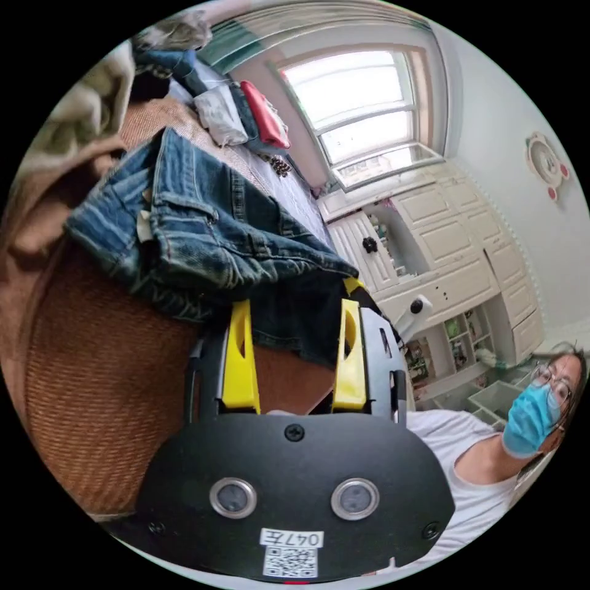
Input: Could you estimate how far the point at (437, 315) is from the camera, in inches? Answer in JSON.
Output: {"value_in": 86.2}
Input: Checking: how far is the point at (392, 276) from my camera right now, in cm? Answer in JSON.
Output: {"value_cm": 259.5}
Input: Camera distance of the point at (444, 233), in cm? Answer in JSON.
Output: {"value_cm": 227.3}
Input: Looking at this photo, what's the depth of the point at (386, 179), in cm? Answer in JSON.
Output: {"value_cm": 279.6}
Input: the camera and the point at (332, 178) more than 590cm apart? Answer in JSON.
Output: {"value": false}
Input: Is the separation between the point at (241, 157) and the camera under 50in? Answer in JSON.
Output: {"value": true}
